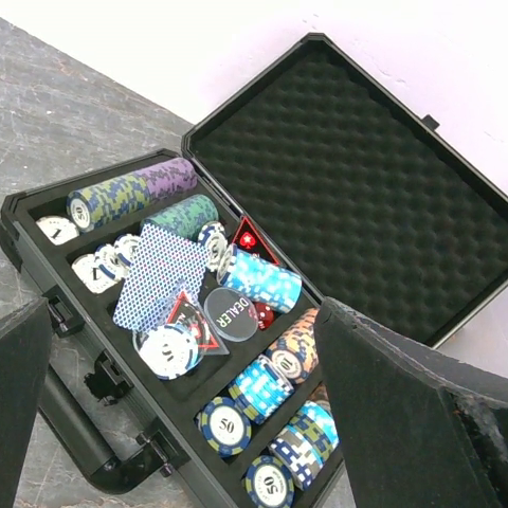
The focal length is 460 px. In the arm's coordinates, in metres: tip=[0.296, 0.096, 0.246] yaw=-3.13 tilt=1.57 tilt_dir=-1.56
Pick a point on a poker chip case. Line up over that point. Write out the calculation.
Poker chip case: pixel (405, 240)
Spot straight below the gripper: (56, 476)
Error right in the picture ≈ 0.296 m
Error up in the picture ≈ 0.229 m
Picture right, in the arm's axes = (cos(yaw), sin(yaw)) = (cos(-3.13), sin(-3.13)) = (-1.000, -0.012)
Picture up, in the arm's axes = (-sin(yaw), cos(yaw)) = (0.012, -1.000)
Move = error right × picture right + error up × picture up = 0.296 × (-1.000, -0.012) + 0.229 × (0.012, -1.000) = (-0.293, -0.233) m
New position = tip + move = (0.296, 0.096) + (-0.293, -0.233) = (0.003, -0.137) m
Distance to move = √((-0.293)² + (-0.233)²) = 0.374 m
Lined up before moving (within 0.02 m)? 0.374 ≥ 0.02, so no
